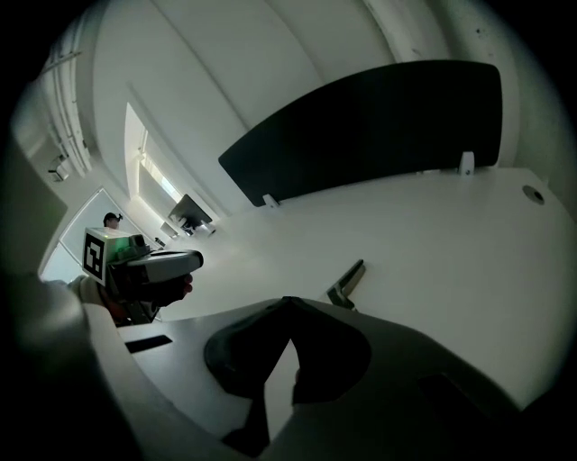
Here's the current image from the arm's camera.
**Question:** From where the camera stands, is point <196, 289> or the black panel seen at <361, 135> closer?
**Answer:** The black panel seen at <361, 135>

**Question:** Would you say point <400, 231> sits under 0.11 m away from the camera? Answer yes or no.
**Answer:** No

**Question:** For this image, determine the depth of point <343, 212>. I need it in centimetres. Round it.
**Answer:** 30 cm

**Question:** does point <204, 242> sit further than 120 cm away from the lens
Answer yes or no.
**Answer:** No

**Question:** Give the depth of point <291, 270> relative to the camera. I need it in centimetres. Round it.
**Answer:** 27 cm

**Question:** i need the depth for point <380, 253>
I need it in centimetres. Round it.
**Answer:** 20 cm

